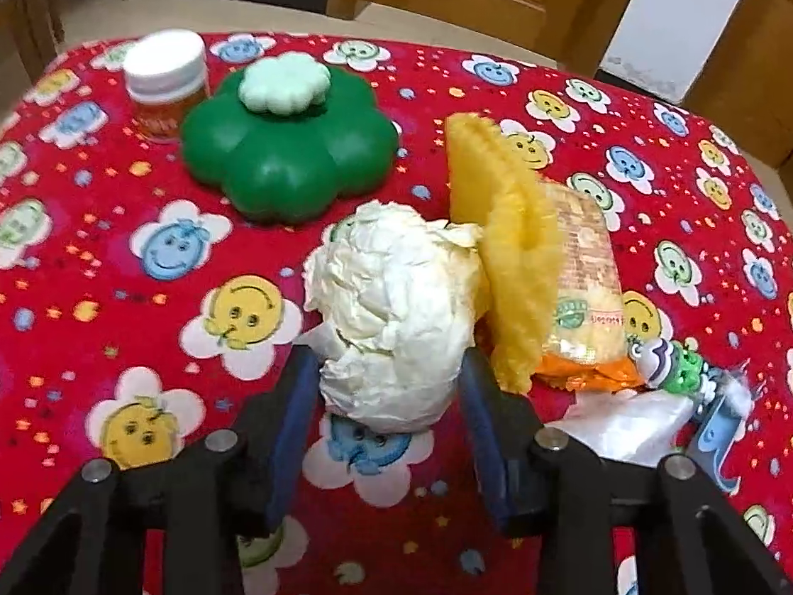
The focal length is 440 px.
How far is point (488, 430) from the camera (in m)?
0.08
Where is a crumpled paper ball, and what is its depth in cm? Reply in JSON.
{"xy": [392, 317], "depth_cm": 10.7}
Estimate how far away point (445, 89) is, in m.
0.24
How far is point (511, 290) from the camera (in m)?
0.10
